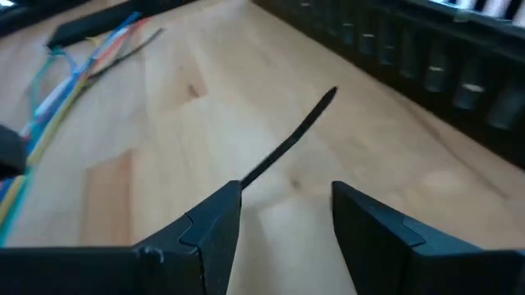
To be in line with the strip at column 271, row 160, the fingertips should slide 6 millimeters to the left.
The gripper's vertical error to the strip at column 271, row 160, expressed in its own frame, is 3 millimeters up.
